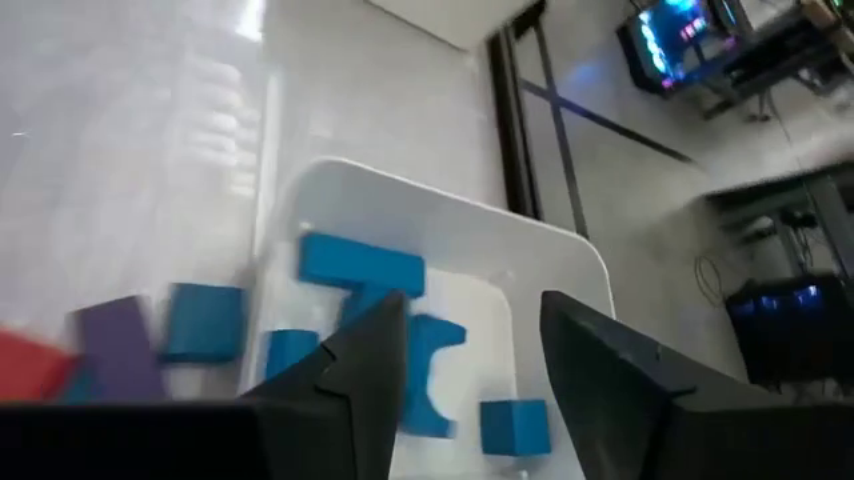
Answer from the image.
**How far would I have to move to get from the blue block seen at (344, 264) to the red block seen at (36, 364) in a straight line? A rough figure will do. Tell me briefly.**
Roughly 136 millimeters in a straight line.

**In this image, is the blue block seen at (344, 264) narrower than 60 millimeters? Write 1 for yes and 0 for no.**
1

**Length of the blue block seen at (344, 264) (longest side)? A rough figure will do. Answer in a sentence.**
It measures roughly 75 millimeters.

